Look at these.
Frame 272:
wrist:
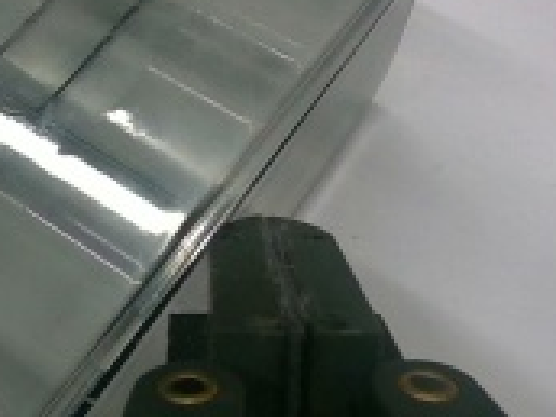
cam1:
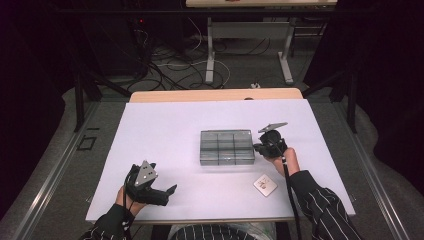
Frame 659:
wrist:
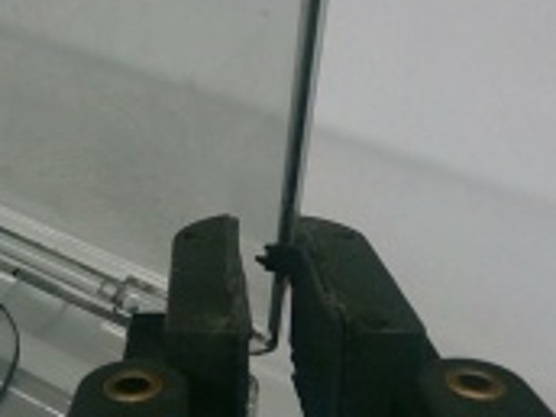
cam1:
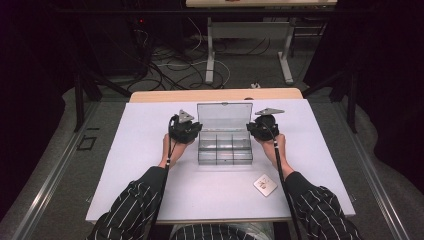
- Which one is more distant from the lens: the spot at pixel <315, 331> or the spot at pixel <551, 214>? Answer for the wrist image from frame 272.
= spot at pixel <551, 214>
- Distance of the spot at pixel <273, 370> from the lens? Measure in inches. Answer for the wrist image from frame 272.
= 3.0
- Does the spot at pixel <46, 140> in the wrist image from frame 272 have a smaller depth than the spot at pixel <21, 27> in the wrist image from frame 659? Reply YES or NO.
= NO.
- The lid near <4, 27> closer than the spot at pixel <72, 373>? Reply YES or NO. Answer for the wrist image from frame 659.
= YES.
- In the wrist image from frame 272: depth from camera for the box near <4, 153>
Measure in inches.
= 6.1
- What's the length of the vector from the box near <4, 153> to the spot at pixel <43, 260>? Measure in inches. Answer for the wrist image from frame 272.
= 1.1
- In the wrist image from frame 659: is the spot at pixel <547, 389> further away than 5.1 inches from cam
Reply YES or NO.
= YES.
